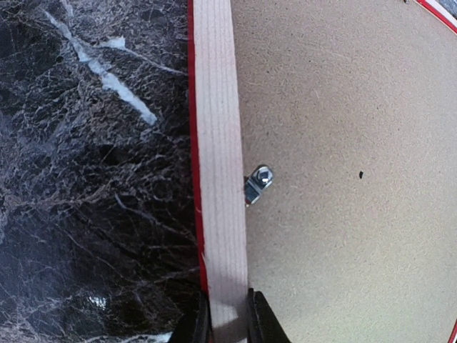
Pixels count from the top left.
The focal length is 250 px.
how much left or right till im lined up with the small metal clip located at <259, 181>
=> Right: 12 millimetres.
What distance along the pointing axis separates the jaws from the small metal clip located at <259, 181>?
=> 23 millimetres.
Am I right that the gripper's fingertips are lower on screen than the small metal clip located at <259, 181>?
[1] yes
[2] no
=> [1] yes
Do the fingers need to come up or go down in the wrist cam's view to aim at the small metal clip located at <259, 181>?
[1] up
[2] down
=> [1] up
